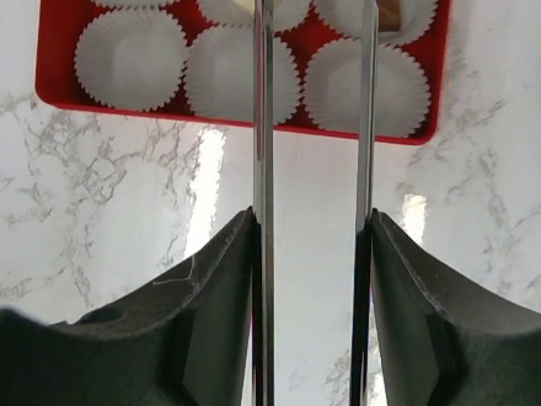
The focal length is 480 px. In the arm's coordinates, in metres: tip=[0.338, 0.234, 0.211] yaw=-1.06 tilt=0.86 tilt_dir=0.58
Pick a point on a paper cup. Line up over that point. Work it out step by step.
Paper cup: at (132, 53)
Going straight down, the gripper lands at: (335, 184)
Offset right in the picture ≈ -0.145 m
Offset up in the picture ≈ 0.095 m
Picture right, in the arm's axes = (cos(yaw), sin(yaw)) = (cos(-1.06), sin(-1.06)) = (0.489, -0.872)
Picture up, in the arm's axes = (-sin(yaw), cos(yaw)) = (0.872, 0.489)
Move = offset right × picture right + offset up × picture up = -0.145 × (0.489, -0.872) + 0.095 × (0.872, 0.489) = (0.012, 0.173) m
New position = tip + move = (0.338, 0.234) + (0.012, 0.173) = (0.350, 0.407) m
Distance to move = √(0.012² + 0.173²) = 0.173 m
Lined up before moving (within 0.02 m)? 0.173 ≥ 0.02, so no
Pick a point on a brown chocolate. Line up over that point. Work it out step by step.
Brown chocolate: at (389, 1)
Going straight down, the gripper lands at: (335, 184)
Offset right in the picture ≈ 0.038 m
Offset up in the picture ≈ 0.122 m
Picture right, in the arm's axes = (cos(yaw), sin(yaw)) = (cos(-1.06), sin(-1.06)) = (0.489, -0.872)
Picture up, in the arm's axes = (-sin(yaw), cos(yaw)) = (0.872, 0.489)
Move = offset right × picture right + offset up × picture up = 0.038 × (0.489, -0.872) + 0.122 × (0.872, 0.489) = (0.125, 0.027) m
New position = tip + move = (0.338, 0.234) + (0.125, 0.027) = (0.463, 0.261) m
Distance to move = √(0.125² + 0.027²) = 0.128 m
Lined up before moving (within 0.02 m)? 0.128 ≥ 0.02, so no
